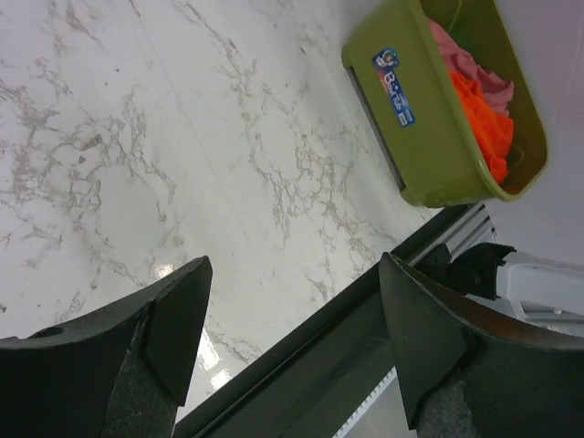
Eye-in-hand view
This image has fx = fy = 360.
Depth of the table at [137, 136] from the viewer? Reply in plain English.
Maybe 39.5cm.

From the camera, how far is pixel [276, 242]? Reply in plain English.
It's roughly 47.5cm from the lens.

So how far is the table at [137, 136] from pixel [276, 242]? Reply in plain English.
It's about 20.9cm.

